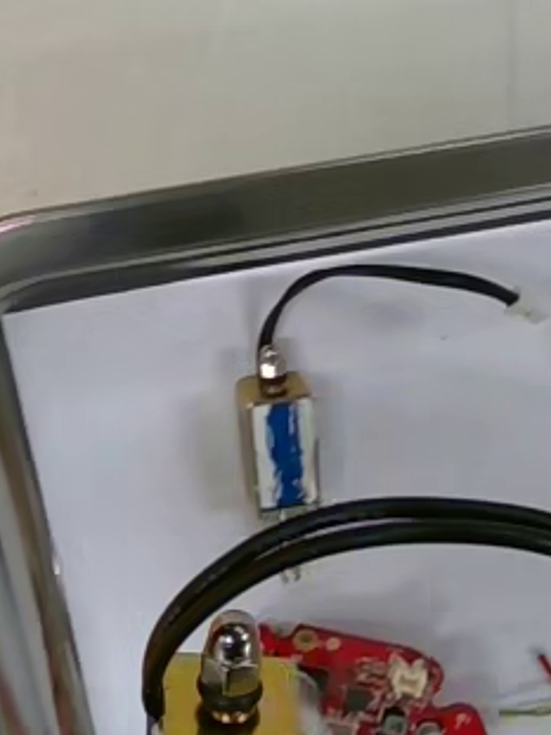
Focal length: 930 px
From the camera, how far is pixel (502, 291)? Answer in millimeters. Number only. 223
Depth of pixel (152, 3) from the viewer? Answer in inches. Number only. 7.6
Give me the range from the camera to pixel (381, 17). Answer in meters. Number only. 0.202
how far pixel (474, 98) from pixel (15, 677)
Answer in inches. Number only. 6.5
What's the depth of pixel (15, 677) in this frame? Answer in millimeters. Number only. 204
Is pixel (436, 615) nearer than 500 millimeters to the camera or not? Yes.
